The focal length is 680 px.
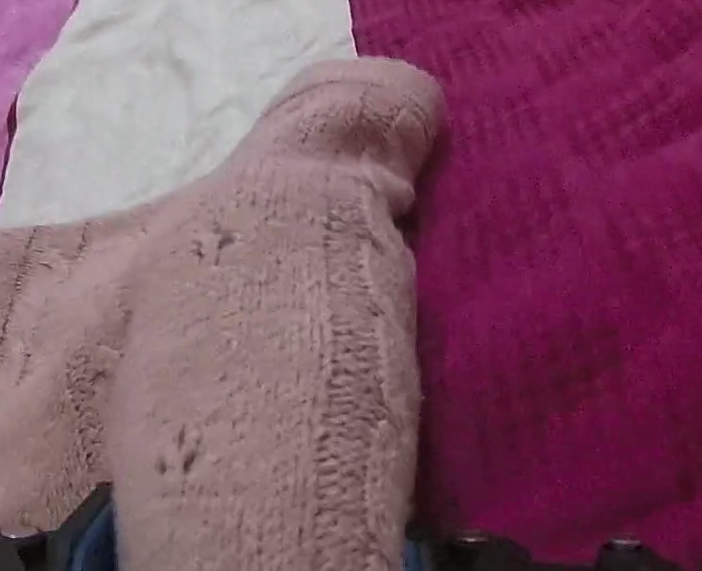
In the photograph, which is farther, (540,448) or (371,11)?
(371,11)

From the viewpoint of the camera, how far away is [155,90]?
39.4 cm

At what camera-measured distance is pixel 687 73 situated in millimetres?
189

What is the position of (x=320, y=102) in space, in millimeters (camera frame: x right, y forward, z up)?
(-9, 219, 60)

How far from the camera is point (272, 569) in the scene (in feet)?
0.311

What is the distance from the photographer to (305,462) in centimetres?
10.6

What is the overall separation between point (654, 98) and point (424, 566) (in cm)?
16.4

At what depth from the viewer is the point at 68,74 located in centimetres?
48.4

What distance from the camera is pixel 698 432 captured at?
0.412ft

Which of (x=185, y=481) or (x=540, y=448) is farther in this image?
(x=540, y=448)

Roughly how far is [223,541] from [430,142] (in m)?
0.161

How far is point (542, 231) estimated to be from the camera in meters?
0.179

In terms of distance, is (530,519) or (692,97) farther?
(692,97)

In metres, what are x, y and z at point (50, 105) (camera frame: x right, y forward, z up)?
(-0.221, 0.472, 0.140)

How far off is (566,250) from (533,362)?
0.106ft

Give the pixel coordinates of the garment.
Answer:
[235, 318]

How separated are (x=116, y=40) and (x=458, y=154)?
0.355 meters

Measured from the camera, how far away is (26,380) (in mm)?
187
